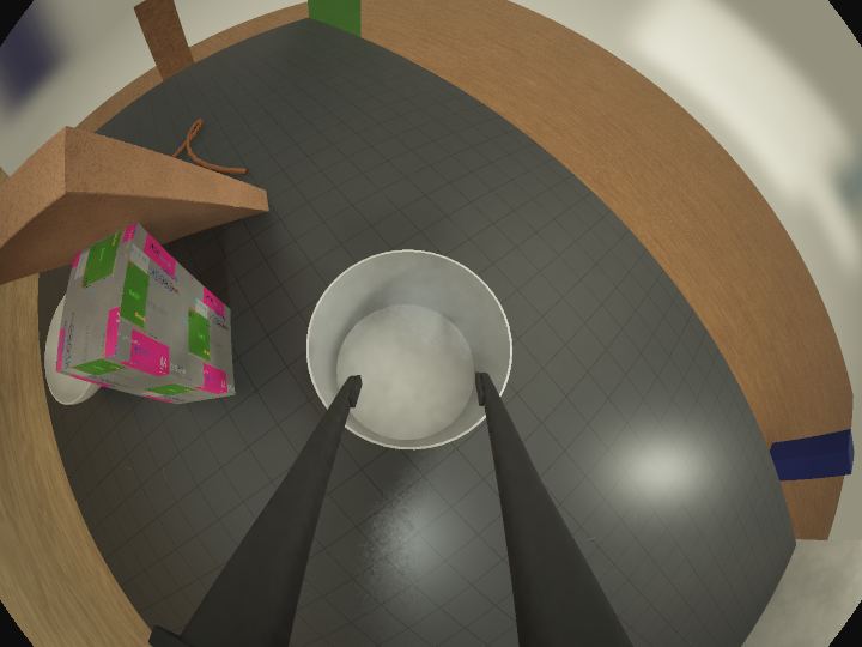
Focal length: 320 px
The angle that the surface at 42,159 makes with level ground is 37 degrees.
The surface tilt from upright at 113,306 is 90 degrees.
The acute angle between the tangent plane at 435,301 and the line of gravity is 1 degree.
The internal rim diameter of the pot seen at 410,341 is 0.109 m.
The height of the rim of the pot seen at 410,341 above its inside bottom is 0.079 m.
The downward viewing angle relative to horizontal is 70 degrees.
